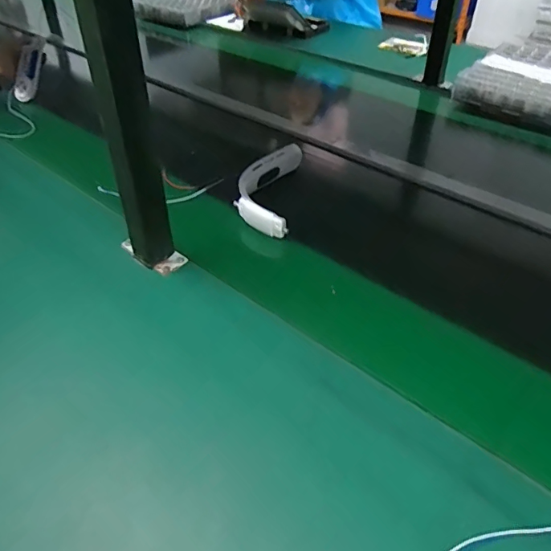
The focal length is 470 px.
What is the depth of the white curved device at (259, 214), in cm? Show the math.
Opposite edges: (292, 143), (274, 238)
Actual size ~ 16.3 cm
Size in pixels = sqrt((292 - 274)**2 + (238 - 143)**2) = 97 px
Depth = focal length * actual size / size in pixels = 470 * 16.3 / 97 = 79.0 cm
